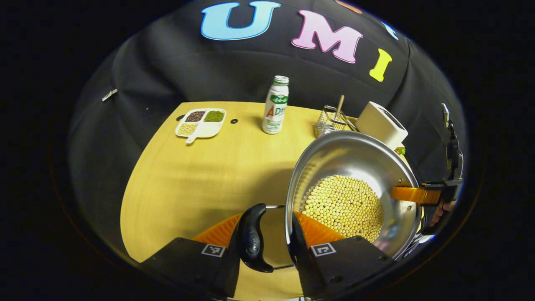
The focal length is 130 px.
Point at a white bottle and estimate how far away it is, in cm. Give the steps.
Pixel: (276, 104)
Edge pixels: (265, 102), (286, 107)
Size in pixels = √((286 − 265)² + (107 − 102)²) = 22 px
Actual size ≈ 5.8 cm
Distance from the camera = focal length × actual size ÷ size in pixels = 130 × 5.8 ÷ 22 = 34.3 cm
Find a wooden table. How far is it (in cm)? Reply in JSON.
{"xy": [200, 175], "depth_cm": 29.2}
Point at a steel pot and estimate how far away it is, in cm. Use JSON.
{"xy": [355, 162], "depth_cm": 21.4}
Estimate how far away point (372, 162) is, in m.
0.205
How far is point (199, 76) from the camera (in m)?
0.454
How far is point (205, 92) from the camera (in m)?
0.529
